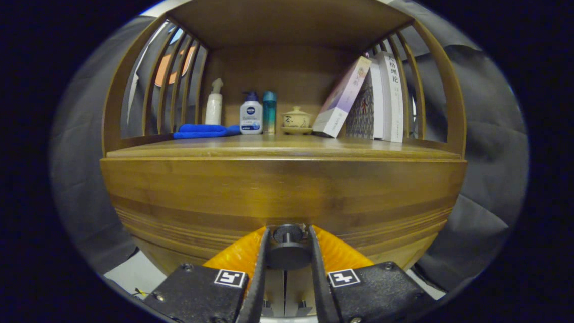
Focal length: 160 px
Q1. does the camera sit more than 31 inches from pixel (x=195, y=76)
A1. No

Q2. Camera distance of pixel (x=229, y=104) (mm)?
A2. Maybe 445 millimetres.

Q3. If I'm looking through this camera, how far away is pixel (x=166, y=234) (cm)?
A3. About 14.1 centimetres from the camera.

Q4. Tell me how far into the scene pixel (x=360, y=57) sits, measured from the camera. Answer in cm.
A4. Looks like 26.1 centimetres.

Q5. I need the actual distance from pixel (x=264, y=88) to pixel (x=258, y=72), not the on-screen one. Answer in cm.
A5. About 7.3 centimetres apart.

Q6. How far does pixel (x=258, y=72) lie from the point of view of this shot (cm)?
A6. Pixel (x=258, y=72) sits about 42.3 centimetres away.

